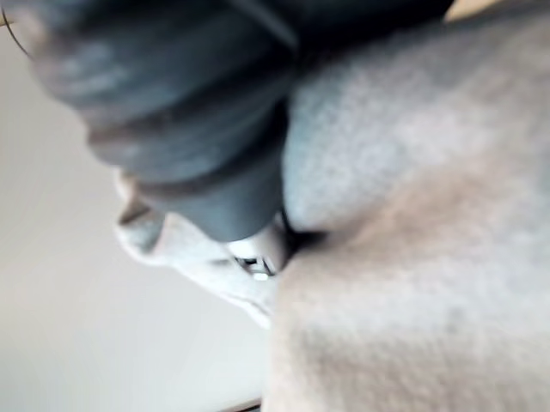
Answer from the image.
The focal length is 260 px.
Query: Let me know the depth of the cloth at (413,241). Report lengths in cm. Tell me briefly.
Result: Approximately 7.6 cm.
Query: I need the actual distance from the surface at (288,97) to the cloth at (413,241), not the on-screen one. Report lengths in cm. Tell me briefly.
Result: ~5.6 cm
Query: Can you estimate how far the surface at (476,198) is from the surface at (498,147), in cm? Tell me briefly.
Result: approx 1.4 cm
Query: Looking at this photo, what's the depth of the surface at (437,197), in cm? Tell me briefly.
Result: Around 7.4 cm.
Query: I want to know how far the surface at (340,91) is from the camera. Report lengths in cm. Tell me briefly.
Result: 7.3 cm from the camera.
Query: Could you estimate how far the surface at (498,147) is from the camera, in cm? Tell me briefly.
Result: Looks like 6.5 cm.
Query: How far is the surface at (388,328) from where the picture was taken, in cm? Tell me briefly.
Result: It's about 7.7 cm away.
